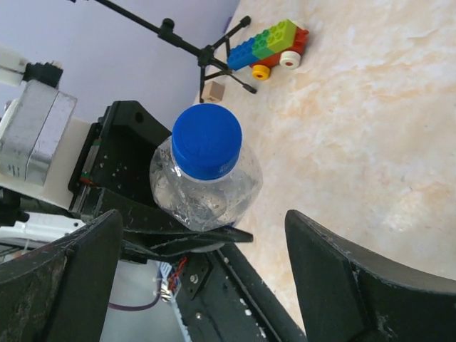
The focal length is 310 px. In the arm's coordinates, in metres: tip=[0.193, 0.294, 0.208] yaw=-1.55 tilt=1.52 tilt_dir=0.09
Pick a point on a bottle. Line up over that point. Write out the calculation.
Bottle: at (204, 167)
Spot straight below the gripper: (406, 282)
Error right in the image ≈ 0.029 m (as if seen from straight overhead; perspective puts the point's pixel left of the landing spot)
Error up in the image ≈ 0.002 m
Image right, in the arm's axes = (cos(yaw), sin(yaw)) = (cos(-1.55), sin(-1.55)) = (0.021, -1.000)
Image up, in the arm's axes = (-sin(yaw), cos(yaw)) = (1.000, 0.021)
Move = error right * image right + error up * image up = 0.029 * (0.021, -1.000) + 0.002 * (1.000, 0.021) = (0.003, -0.029) m
New position = tip + move = (0.193, 0.294) + (0.003, -0.029) = (0.196, 0.265) m
Length of the move = sqrt(0.003^2 + (-0.029)^2) = 0.029 m
Lined up before moving (within 0.02 m)? 0.029 >= 0.02, so no
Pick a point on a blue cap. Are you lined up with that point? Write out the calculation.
Blue cap: at (206, 130)
Spot straight below the gripper: (406, 282)
Error right in the image ≈ 0.035 m (as if seen from straight overhead; perspective puts the point's pixel left of the landing spot)
Error up in the image ≈ 0.016 m
Image right, in the arm's axes = (cos(yaw), sin(yaw)) = (cos(-1.55), sin(-1.55)) = (0.021, -1.000)
Image up, in the arm's axes = (-sin(yaw), cos(yaw)) = (1.000, 0.021)
Move = error right * image right + error up * image up = 0.035 * (0.021, -1.000) + 0.016 * (1.000, 0.021) = (0.017, -0.035) m
New position = tip + move = (0.193, 0.294) + (0.017, -0.035) = (0.210, 0.259) m
Length of the move = sqrt(0.017^2 + (-0.035)^2) = 0.039 m
Lined up (within 0.02 m)? 0.039 >= 0.02, so no
